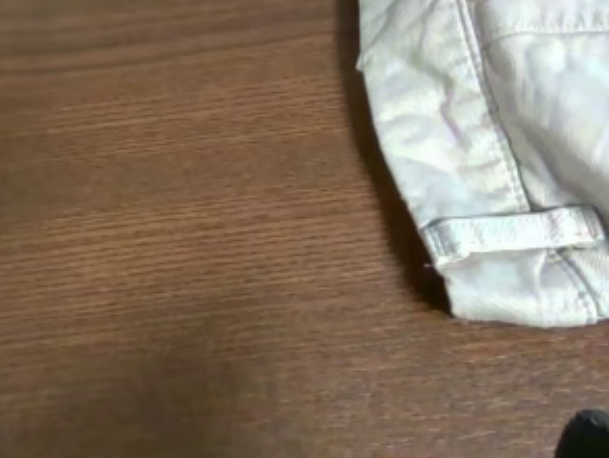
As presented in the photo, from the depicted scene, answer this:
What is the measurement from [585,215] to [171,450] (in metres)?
0.134

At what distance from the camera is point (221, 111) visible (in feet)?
0.766

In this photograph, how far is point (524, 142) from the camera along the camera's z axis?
20.5cm

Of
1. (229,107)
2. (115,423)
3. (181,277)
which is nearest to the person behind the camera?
(115,423)

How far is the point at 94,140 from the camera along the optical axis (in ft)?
0.740

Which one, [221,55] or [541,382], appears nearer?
[541,382]

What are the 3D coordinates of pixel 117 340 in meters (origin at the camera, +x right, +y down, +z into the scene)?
(-0.055, 0.032, 0.194)

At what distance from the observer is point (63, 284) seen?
201mm

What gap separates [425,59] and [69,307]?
13.5 cm

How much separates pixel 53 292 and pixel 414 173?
11.6cm

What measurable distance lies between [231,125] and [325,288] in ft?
0.219

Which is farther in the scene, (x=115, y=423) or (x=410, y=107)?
(x=410, y=107)

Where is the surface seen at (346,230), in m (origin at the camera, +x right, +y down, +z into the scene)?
(0.013, 0.000, 0.214)

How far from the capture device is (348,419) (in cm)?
18.8

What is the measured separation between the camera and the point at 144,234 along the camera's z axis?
210 millimetres

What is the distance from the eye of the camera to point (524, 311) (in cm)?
19.1

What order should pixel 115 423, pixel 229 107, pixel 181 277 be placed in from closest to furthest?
pixel 115 423, pixel 181 277, pixel 229 107

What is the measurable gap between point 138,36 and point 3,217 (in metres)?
0.086

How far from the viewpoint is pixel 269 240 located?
0.211 m

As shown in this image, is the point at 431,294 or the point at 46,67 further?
the point at 46,67

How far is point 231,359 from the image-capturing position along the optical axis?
193mm

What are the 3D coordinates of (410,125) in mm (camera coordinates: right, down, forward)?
(33, -33, 215)

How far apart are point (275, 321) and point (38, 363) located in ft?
0.228
